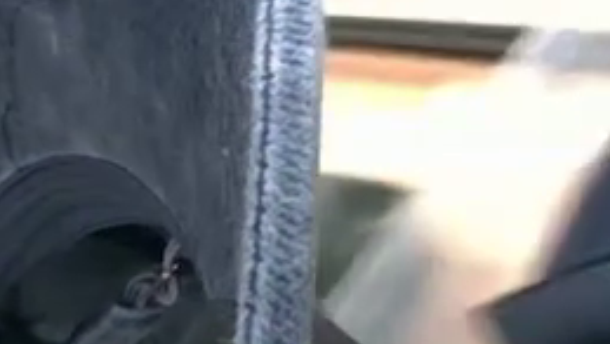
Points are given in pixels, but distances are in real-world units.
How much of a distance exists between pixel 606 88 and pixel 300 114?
1.427 ft

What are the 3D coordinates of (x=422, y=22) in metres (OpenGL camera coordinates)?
(0.075, 0.099, -0.529)

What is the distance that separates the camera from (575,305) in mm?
345

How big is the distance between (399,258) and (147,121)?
1.072 ft

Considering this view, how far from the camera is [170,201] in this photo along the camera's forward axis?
6.66 inches

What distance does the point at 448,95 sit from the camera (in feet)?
1.669

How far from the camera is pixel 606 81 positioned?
0.477 meters

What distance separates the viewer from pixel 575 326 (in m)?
0.345

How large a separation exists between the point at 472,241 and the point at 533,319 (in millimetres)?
114

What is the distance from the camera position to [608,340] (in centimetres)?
34.2

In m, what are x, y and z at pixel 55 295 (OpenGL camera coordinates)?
(-0.061, -0.030, -0.181)

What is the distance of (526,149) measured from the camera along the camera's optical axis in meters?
0.475

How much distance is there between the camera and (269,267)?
0.073 meters

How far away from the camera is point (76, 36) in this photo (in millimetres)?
160

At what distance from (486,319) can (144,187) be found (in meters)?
0.238

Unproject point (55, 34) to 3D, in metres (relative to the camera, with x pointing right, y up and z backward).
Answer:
(-0.054, 0.030, -0.161)
